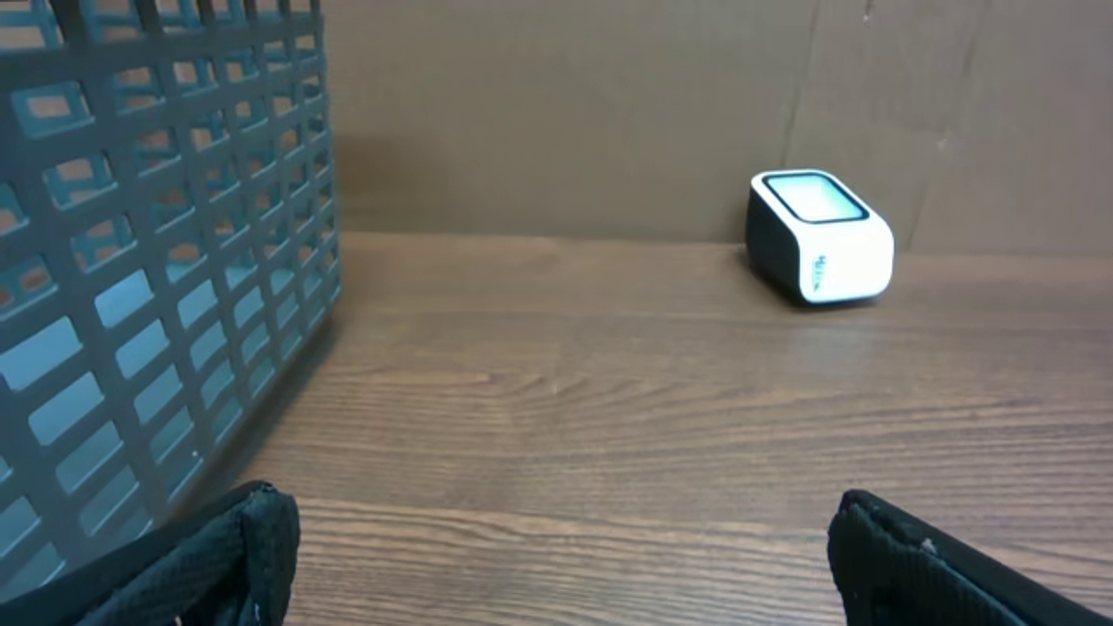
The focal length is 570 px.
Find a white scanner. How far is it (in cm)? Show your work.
Location: (819, 235)
Endpoints: (745, 238), (893, 238)
Size in pixels = 893 - 745 = 148 px
Real size ≈ 12.5 cm
Depth = focal length · real size / size in pixels = 570 · 12.5 / 148 = 48.1 cm
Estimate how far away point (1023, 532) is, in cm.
28.8
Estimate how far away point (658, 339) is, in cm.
44.5
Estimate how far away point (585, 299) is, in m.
0.50
